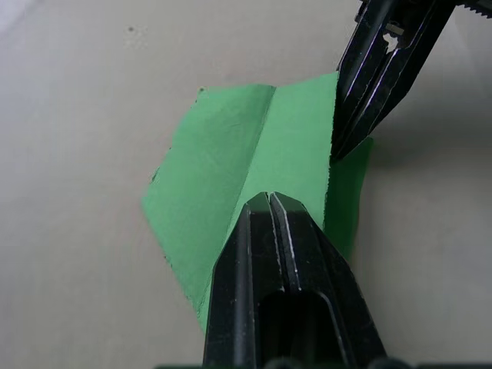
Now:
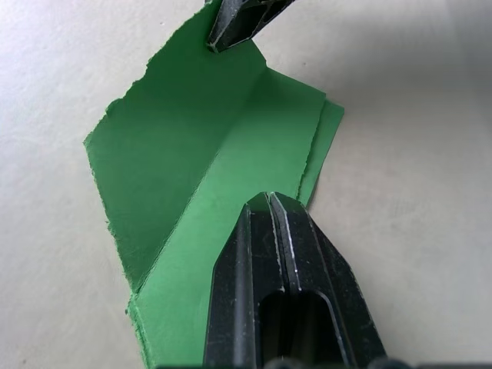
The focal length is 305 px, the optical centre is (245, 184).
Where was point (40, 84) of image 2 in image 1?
[112, 125]
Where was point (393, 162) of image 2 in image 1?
[438, 188]
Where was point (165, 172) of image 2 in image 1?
hidden
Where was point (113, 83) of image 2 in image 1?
[178, 122]
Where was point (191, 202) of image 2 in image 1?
hidden
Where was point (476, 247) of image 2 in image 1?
out of view
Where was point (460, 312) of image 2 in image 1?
out of view
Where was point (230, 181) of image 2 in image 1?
hidden
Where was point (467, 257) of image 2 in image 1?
out of view
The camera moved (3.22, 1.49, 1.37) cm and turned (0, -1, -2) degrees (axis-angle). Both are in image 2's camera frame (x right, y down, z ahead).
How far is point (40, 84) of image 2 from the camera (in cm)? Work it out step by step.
Match in image 1: (112, 125)
Lens distortion: small
Without the rotation = (112, 125) rotated by (0, 1, 2) degrees = (120, 121)
Disparity in x = 120 - 40 = 80 px
Pixels from centre = 120 - 245 = -125 px
Depth = (focal length * move right - pixels from centre * move ahead) / disparity = (305 * 3.22 - (-125) * 1.37) / 80 = (982.1 - (-171.25)) / 80 = 1153.35 / 80 = 14.4 cm
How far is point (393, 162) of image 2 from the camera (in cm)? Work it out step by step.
Match in image 1: (438, 188)
Lens distortion: small
Without the rotation = (438, 188) rotated by (0, 1, 2) degrees = (445, 195)
Disparity in x = 445 - 393 = 52 px
Pixels from centre = 445 - 245 = 200 px
Depth = (focal length * move right - pixels from centre * move ahead) / disparity = (305 * 3.22 - 200 * 1.37) / 52 = (982.1 - 274) / 52 = 708.1 / 52 = 13.6 cm
